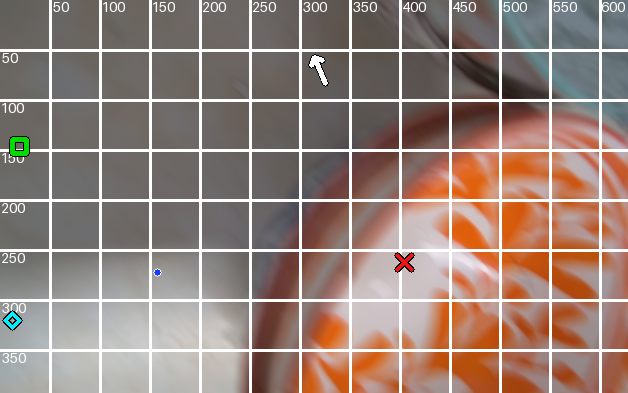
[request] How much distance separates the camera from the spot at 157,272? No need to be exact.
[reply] 0.13 m
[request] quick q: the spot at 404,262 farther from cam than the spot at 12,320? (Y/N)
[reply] Y
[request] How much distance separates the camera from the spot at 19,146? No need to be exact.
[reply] 0.10 m
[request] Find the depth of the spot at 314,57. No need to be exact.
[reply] 0.13 m
